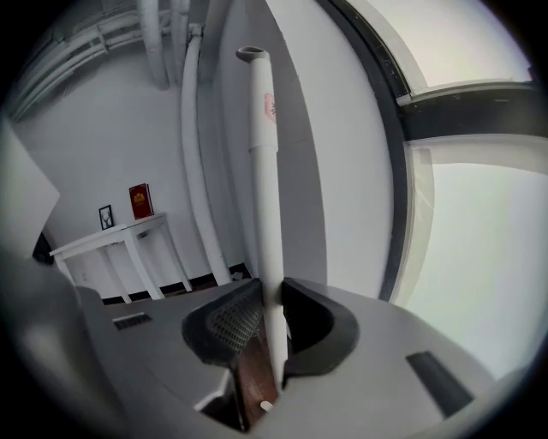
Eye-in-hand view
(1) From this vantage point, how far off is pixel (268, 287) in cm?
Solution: Seen from the camera, pixel (268, 287) lies at a depth of 9.8 centimeters.
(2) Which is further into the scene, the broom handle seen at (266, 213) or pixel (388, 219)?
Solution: From the camera's viewpoint, the farther of the broom handle seen at (266, 213) and pixel (388, 219) is pixel (388, 219).
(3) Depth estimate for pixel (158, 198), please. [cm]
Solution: The camera depth at pixel (158, 198) is 88.0 centimeters.
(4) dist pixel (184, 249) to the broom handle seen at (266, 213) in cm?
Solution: The distance from pixel (184, 249) to the broom handle seen at (266, 213) is 124.5 centimeters.
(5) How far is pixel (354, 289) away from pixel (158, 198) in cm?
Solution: Pixel (354, 289) and pixel (158, 198) sit about 134.7 centimeters from each other.
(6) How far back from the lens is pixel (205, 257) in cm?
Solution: Pixel (205, 257) lies at roughly 109.1 centimeters from the camera.
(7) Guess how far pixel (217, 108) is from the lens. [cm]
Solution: The picture puts pixel (217, 108) at a depth of 89.7 centimeters.
